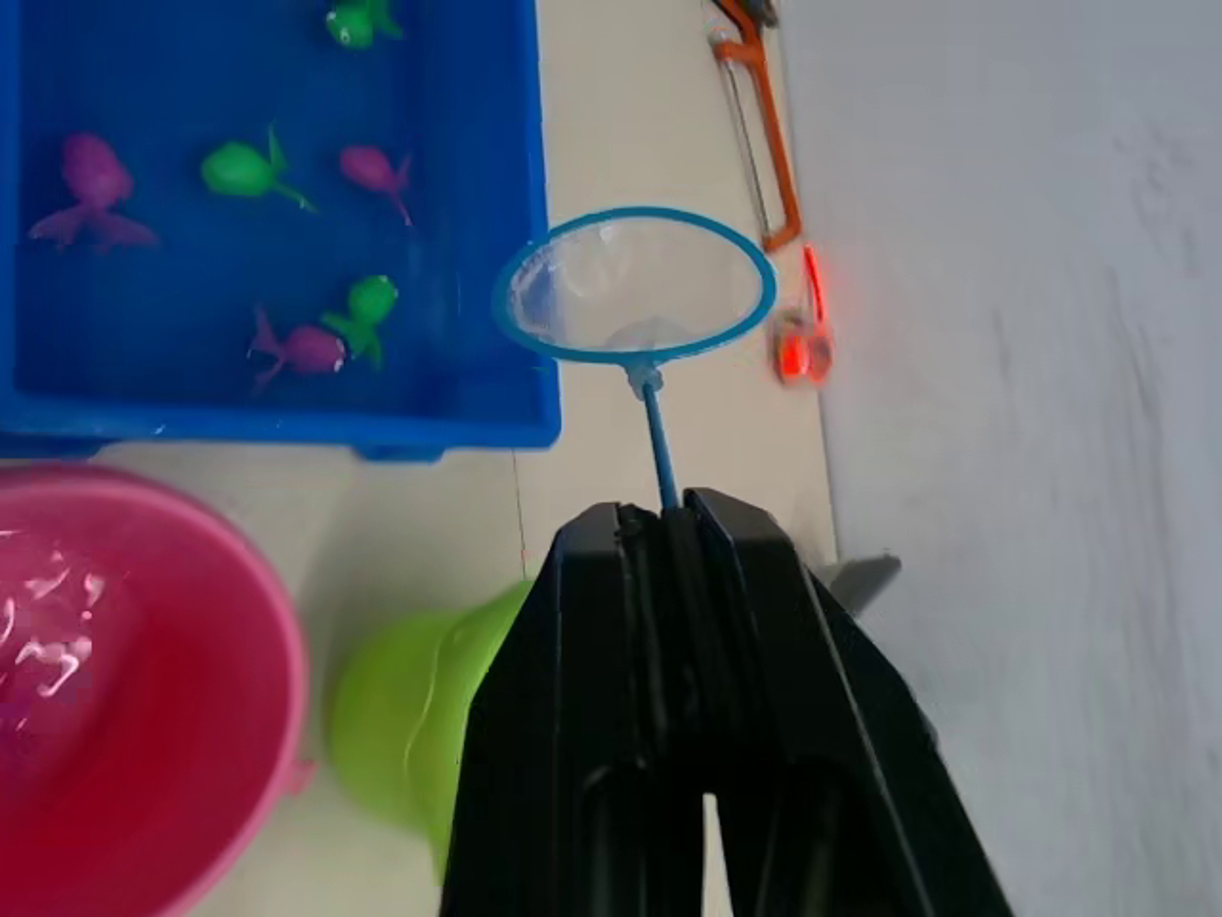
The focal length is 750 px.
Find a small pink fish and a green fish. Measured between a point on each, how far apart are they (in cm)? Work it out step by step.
Small pink fish: pixel (312, 348), depth ≈ 28.5 cm
Green fish: pixel (371, 297), depth ≈ 30.0 cm
Difference in the image plane ≈ 2.9 cm
Depth difference = 30.0 − 28.5 = 1.5 cm
Straight-line distance = √(difference in the image plane² + depth difference²) = √(2.9² + 1.5²) = 3.3 cm
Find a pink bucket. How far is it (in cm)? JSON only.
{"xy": [155, 660], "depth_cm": 21.6}
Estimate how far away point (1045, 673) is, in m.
0.586
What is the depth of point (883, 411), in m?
0.653
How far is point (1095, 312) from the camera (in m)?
0.551
